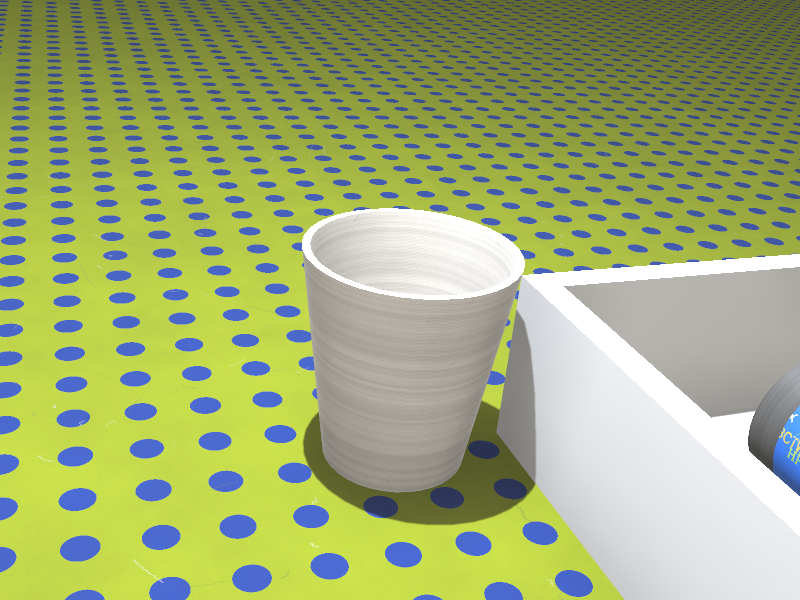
Is the spot at pixel column 729, row 583 nearer to the point the photo was taken from than the spot at pixel column 119, row 546?
(A) Yes
(B) No
Answer:
(A)
What's the straight distance from the cup located at column 404, row 345 over to the spot at pixel column 383, row 319?
Answer:
1.2 cm
From the spot at pixel column 636, row 597, how far is the spot at pixel column 566, row 478?
(A) 3.5 cm
(B) 5.3 cm
Answer:
(B)
What's the camera's distance to the spot at pixel column 383, row 319?
(A) 169.0 cm
(B) 56.4 cm
(C) 32.6 cm
(D) 97.6 cm
Answer:
(C)
Now determine: the spot at pixel column 636, row 597 or the spot at pixel column 432, row 485, which is farther from the camera?
(A) the spot at pixel column 432, row 485
(B) the spot at pixel column 636, row 597
Answer:
(A)
